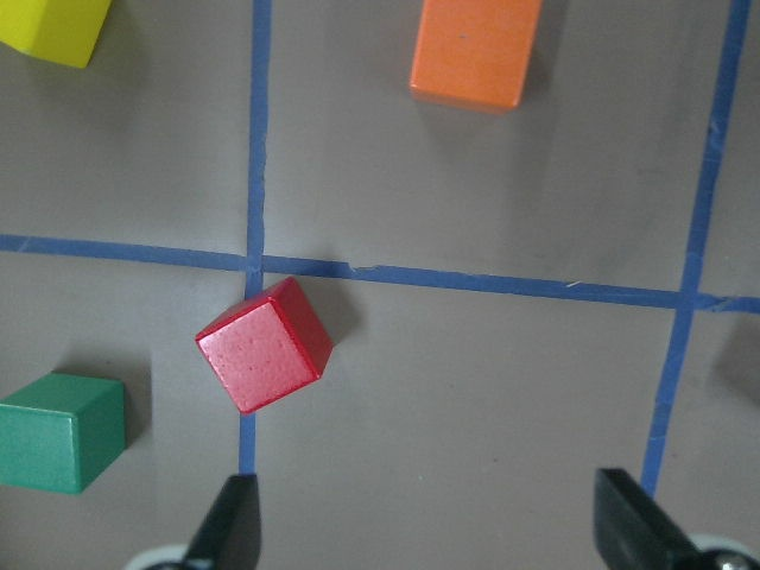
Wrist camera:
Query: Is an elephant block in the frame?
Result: no
